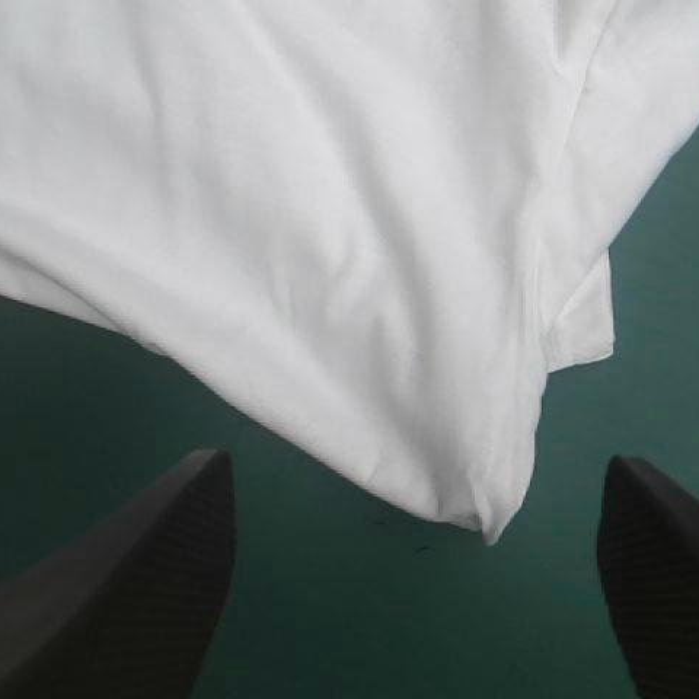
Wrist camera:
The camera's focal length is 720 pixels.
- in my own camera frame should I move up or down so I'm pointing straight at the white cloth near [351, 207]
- up
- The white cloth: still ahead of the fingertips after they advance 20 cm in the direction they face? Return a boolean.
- false
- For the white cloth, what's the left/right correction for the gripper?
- left: 2.4 cm
